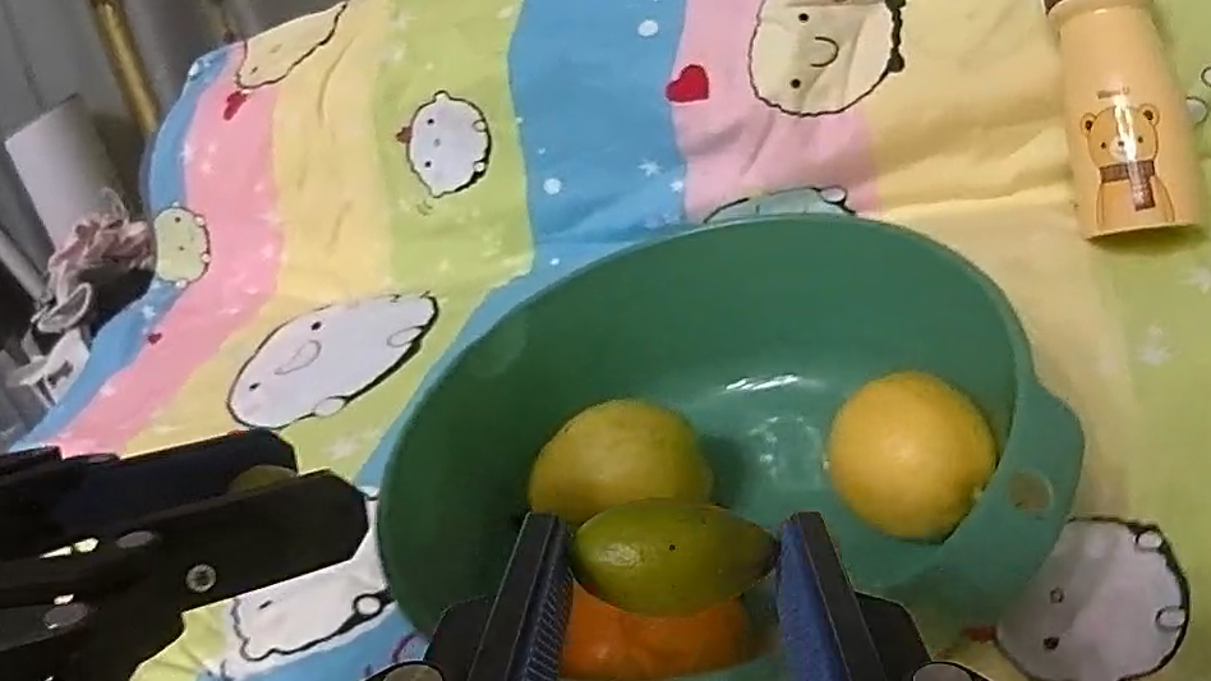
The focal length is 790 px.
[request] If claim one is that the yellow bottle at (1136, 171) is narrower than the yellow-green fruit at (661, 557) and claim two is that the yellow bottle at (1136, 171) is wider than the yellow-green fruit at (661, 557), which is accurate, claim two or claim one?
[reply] Claim two.
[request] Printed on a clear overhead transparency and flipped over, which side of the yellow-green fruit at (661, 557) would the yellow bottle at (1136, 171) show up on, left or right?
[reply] Left.
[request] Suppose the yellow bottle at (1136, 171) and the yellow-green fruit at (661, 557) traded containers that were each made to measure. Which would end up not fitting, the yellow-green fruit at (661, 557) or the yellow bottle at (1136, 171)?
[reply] The yellow bottle.
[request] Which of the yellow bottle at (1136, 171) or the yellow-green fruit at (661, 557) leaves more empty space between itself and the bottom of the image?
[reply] The yellow bottle.
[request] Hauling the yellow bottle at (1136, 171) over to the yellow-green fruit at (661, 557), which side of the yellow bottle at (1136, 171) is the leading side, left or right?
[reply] Left.
